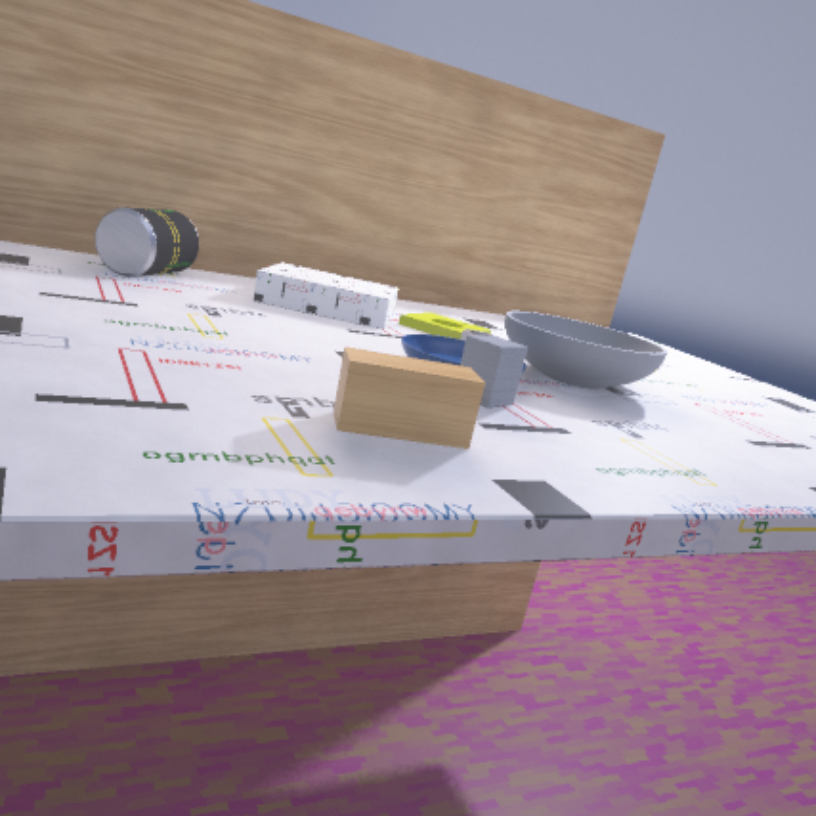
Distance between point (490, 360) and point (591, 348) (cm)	15 cm
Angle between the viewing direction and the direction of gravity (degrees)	75°
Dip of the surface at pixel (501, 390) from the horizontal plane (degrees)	89°
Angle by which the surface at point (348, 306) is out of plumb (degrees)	0°
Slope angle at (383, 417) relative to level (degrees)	90°
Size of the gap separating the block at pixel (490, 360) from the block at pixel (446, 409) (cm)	9 cm
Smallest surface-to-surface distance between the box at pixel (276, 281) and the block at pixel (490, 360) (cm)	23 cm
